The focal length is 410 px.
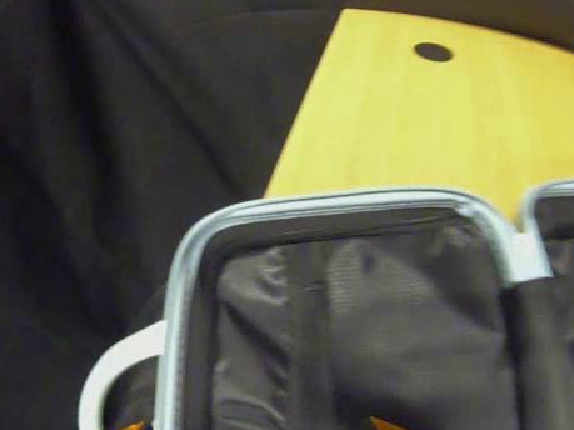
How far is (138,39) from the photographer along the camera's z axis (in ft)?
2.175

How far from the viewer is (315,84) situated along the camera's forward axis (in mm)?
458

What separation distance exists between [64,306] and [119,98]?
0.453m

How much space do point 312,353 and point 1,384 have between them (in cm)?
59.7

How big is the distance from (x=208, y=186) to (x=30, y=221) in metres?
0.484

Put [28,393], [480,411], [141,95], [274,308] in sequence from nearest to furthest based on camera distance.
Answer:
[480,411] → [274,308] → [28,393] → [141,95]

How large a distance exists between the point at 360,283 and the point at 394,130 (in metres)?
0.221

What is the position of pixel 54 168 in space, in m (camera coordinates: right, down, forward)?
(-0.383, -0.102, 0.586)

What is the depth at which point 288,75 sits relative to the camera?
752 mm

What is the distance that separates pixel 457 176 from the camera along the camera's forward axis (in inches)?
13.76

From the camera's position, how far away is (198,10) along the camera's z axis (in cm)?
62.5

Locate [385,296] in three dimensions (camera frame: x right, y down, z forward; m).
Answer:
(0.061, 0.055, 0.234)

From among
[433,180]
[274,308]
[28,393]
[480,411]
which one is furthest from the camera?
[28,393]

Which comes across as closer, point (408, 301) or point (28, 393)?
point (408, 301)

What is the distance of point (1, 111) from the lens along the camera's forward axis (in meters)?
0.469

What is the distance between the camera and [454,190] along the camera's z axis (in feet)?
0.819

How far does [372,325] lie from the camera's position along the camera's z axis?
0.226 metres

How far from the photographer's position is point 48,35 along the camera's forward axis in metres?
0.504

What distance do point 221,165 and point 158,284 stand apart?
37.3 cm

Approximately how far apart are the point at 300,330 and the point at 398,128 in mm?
268

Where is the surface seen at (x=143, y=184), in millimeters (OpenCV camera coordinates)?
(-288, -77, 772)

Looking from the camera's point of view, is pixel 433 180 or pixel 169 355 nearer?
pixel 169 355
